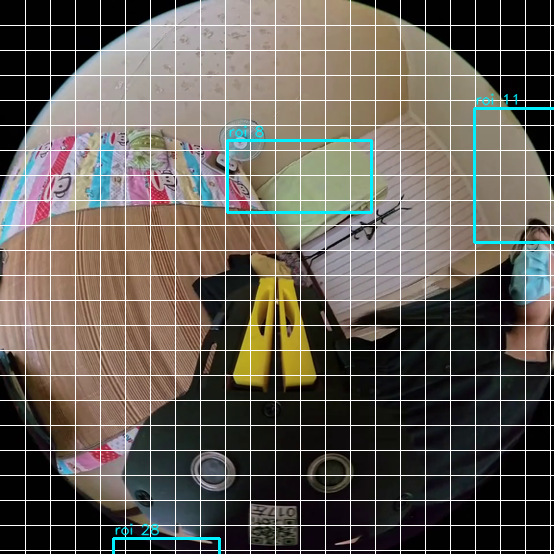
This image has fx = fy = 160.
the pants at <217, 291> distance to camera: 73 centimeters
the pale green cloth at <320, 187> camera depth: 202 centimeters
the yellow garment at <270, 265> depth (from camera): 102 centimeters
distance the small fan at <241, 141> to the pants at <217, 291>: 122 centimeters
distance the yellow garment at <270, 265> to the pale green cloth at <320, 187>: 171 centimeters
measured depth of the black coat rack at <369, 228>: 223 centimeters
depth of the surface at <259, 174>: 189 centimeters
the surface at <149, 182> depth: 65 centimeters
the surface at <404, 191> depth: 176 centimeters
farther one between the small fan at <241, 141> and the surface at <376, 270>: The surface at <376, 270>
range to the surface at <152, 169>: 67 centimeters
